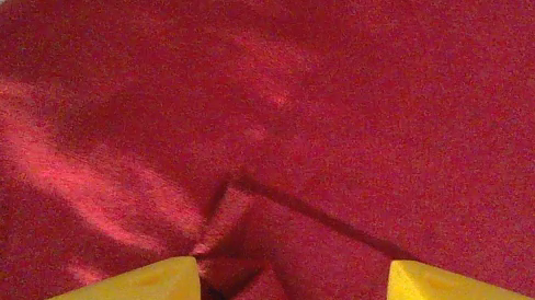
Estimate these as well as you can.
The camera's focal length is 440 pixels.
**How far is the red cloth at (297, 71) from the end effector fingertips?**
Roughly 71 mm.

